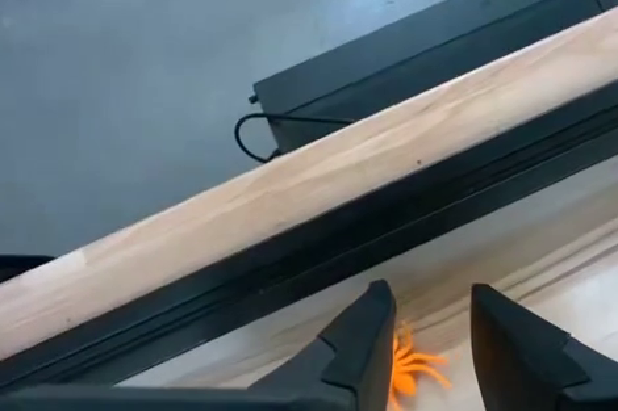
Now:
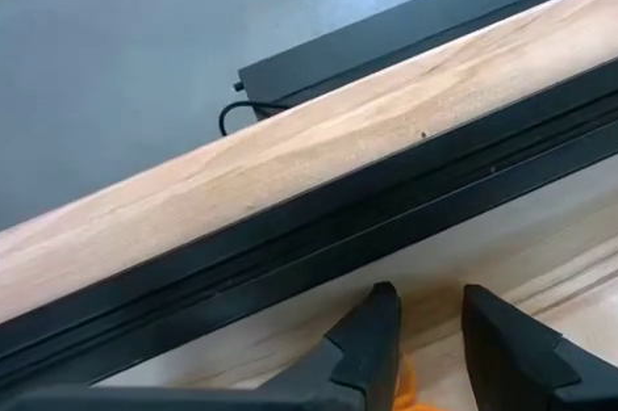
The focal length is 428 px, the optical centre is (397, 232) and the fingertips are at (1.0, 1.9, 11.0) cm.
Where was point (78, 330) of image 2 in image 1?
[153, 321]
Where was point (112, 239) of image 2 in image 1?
[174, 250]
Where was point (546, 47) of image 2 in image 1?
[515, 90]
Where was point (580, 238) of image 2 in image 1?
[546, 241]
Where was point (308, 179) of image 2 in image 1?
[327, 200]
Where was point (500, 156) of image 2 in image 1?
[478, 180]
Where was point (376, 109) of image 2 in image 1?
[380, 142]
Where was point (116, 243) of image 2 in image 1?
[177, 253]
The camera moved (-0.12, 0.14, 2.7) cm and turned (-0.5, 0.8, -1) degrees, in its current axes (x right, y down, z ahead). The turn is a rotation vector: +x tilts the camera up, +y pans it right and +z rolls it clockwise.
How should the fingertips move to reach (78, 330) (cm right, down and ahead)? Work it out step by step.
Match in image 1: (153, 321)
Lens distortion: small
Corrected for the turn = (153, 321) rotated by (0.5, -0.8, 1) degrees = (144, 313)
Disparity in x = 144 - 78 = 66 px
Pixels from centre = 144 - 397 = -253 px
Depth = (focal length · move right - pixels from centre · move ahead) / disparity = (428 · (-0.12) - (-253) · 2.7) / 66 = (-51.36 - (-683.1)) / 66 = 631.74 / 66 = 9.6 cm
Right of the camera ≈ -7.3 cm
Down from the camera ≈ 2.2 cm
From the fingertips = (right, down, depth) - fingertips = (-7.3, 2.2, 9.6) - (1.0, 1.9, 11.0) = (-8.3, 0.3, -1.4) cm
Between the fingers? no
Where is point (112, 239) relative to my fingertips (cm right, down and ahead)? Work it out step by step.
Match in image 1: (174, 250)
Lens distortion: small
Corrected for the turn = (174, 250) rotated by (0.5, -0.8, 1) degrees = (166, 242)
Disparity in x = 166 - 112 = 54 px
Pixels from centre = 166 - 397 = -231 px
Depth = (focal length · move right - pixels from centre · move ahead) / disparity = (428 · (-0.12) - (-231) · 2.7) / 54 = (-51.36 - (-623.7)) / 54 = 572.34 / 54 = 10.6 cm
Right of the camera = (x - centre x) · depth / focal length = (112 - 397) · 10.6 / 428 = -7.1 cm
Down from the camera = (y - centre y) · depth / focal length = (239 - 232) · 10.6 / 428 = 0.2 cm
From the fingertips = (right, down, depth) - fingertips = (-7.1, 0.2, 10.6) - (1.0, 1.9, 11.0) = (-8.1, -1.7, -0.4) cm
Between the fingers? no
